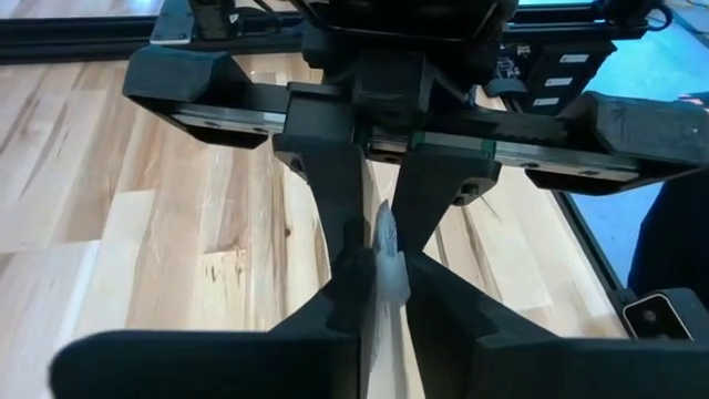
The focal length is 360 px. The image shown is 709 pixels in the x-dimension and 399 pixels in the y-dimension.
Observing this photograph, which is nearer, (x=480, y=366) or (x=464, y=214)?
(x=480, y=366)

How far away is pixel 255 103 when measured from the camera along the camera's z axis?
0.418ft

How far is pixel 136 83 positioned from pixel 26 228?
1.061 ft

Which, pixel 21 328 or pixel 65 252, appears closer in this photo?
pixel 21 328

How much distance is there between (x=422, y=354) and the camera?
85 mm

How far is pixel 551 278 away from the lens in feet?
1.06

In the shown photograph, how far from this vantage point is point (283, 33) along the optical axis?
0.50m

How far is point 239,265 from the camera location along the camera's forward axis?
31.9cm

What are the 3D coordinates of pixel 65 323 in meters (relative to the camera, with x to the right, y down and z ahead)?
(-0.234, 0.096, 0.284)

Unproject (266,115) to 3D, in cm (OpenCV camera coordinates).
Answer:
(-3.2, -3.1, 12.6)

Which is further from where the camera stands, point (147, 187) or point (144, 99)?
point (147, 187)

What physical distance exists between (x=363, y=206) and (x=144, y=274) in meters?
0.28

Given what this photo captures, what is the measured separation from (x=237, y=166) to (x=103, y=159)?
0.475 ft

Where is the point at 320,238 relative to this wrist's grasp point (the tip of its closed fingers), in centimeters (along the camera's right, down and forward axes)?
(-4.5, 1.5, 22.9)

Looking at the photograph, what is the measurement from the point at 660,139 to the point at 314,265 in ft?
0.88

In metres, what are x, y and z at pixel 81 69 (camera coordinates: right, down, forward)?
(-0.360, -0.174, 0.463)

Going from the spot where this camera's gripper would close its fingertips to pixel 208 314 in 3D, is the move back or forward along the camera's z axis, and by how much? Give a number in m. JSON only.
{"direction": "forward", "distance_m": 0.184}

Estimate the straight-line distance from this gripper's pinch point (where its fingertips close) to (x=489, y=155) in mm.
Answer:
46

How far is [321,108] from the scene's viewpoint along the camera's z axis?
0.12 m

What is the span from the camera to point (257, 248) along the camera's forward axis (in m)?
0.33

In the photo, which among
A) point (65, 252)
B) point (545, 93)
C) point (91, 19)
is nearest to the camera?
point (65, 252)

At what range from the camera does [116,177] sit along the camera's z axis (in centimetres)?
36.8

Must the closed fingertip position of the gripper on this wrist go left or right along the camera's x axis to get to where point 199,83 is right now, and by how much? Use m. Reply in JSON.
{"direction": "left", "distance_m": 0.061}

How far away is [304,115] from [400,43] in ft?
0.12

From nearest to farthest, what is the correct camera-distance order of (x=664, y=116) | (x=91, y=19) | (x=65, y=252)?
(x=664, y=116) < (x=65, y=252) < (x=91, y=19)

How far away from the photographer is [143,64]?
0.12m

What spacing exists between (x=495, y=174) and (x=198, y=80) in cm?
9.8
